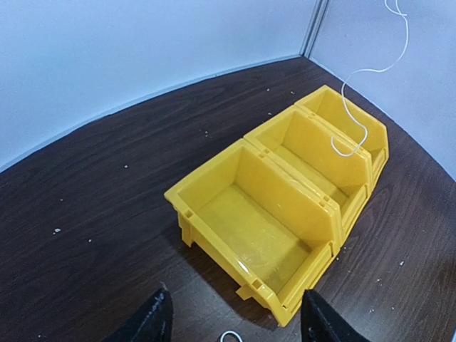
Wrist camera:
Q: How far laterally do the gripper fingers have to travel to be aligned with the yellow bin at pixel (269, 229)?
A: Right 43 millimeters.
